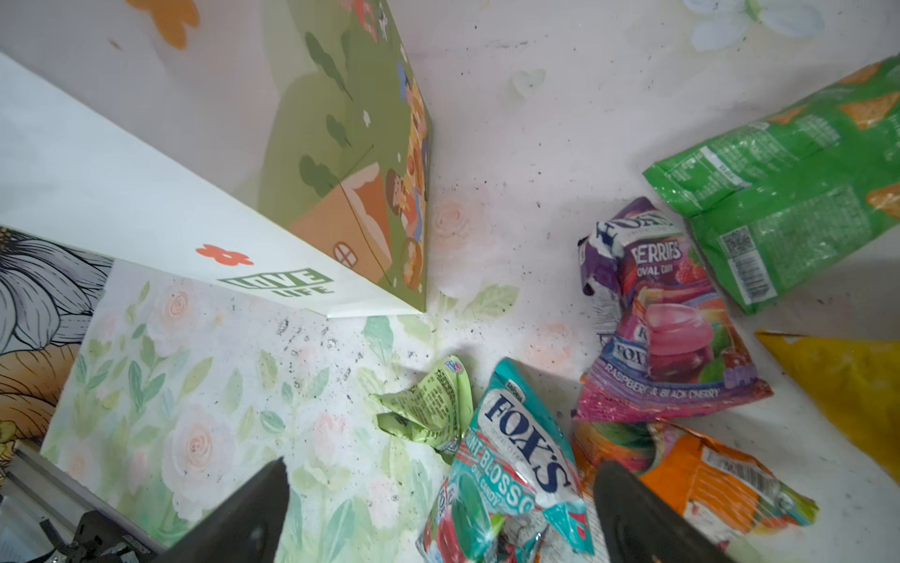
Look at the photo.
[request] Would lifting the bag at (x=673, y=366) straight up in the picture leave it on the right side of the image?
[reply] yes
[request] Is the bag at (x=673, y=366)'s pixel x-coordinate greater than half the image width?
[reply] yes
